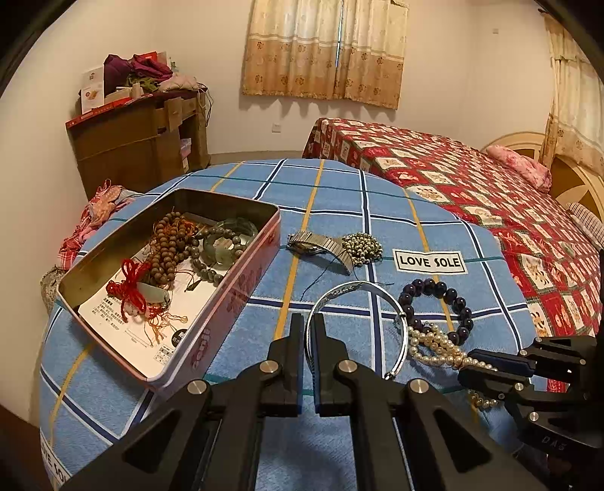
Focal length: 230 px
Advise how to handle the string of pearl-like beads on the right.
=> Grip it lightly and lift it slowly so the string doesn't snap or snag.
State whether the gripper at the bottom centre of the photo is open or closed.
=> Nearly closed, with a narrow gap
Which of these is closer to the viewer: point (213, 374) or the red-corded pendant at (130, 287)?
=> point (213, 374)
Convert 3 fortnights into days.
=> 42 days
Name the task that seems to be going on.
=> Sorting or tidying up jewellery
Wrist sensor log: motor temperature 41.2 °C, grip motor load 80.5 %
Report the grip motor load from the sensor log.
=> The grip motor load is 80.5 %.
